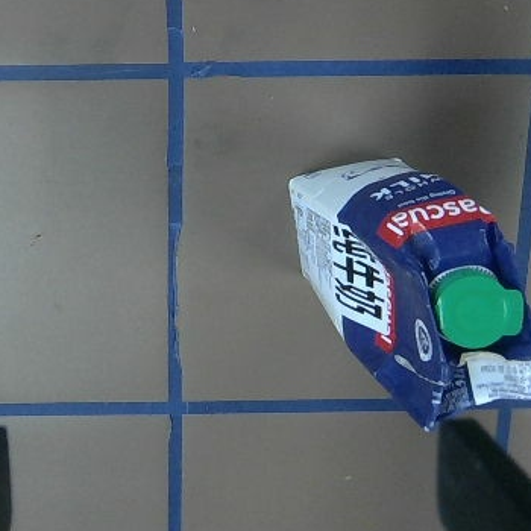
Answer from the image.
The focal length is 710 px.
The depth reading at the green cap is two hundred eighty-seven millimetres.
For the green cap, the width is thirty-five millimetres.
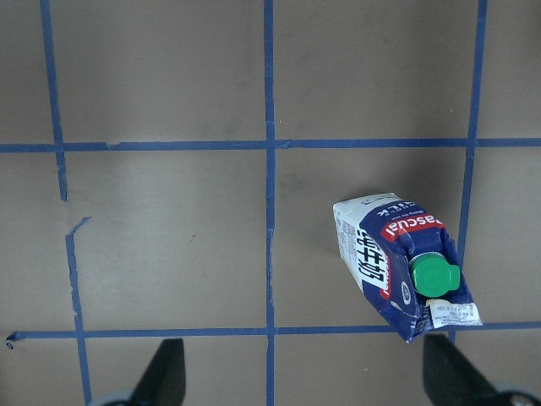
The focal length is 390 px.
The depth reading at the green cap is two hundred ninety-three millimetres.
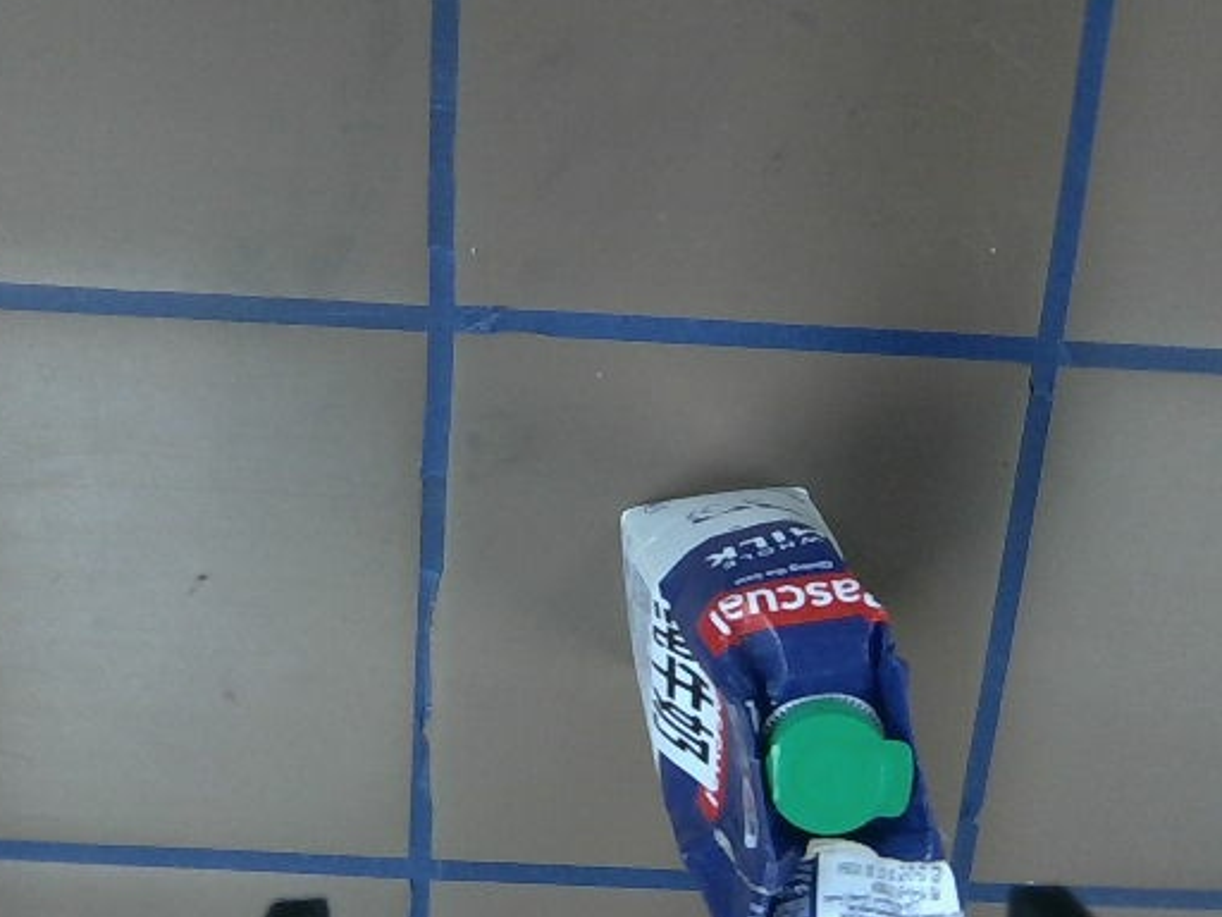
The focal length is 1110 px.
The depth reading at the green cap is two hundred sixty-seven millimetres.
